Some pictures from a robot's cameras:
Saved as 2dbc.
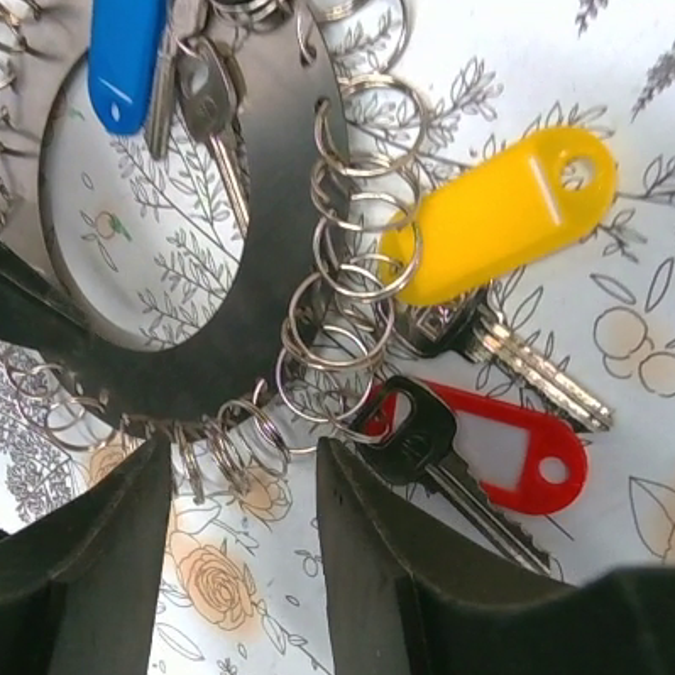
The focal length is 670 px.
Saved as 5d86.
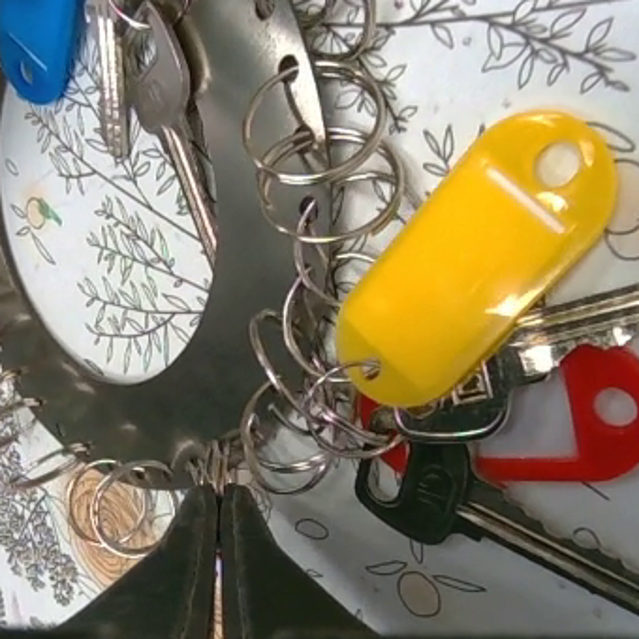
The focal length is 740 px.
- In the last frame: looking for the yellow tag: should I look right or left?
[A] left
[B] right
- B
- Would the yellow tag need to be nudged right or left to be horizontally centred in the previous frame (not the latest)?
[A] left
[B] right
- A
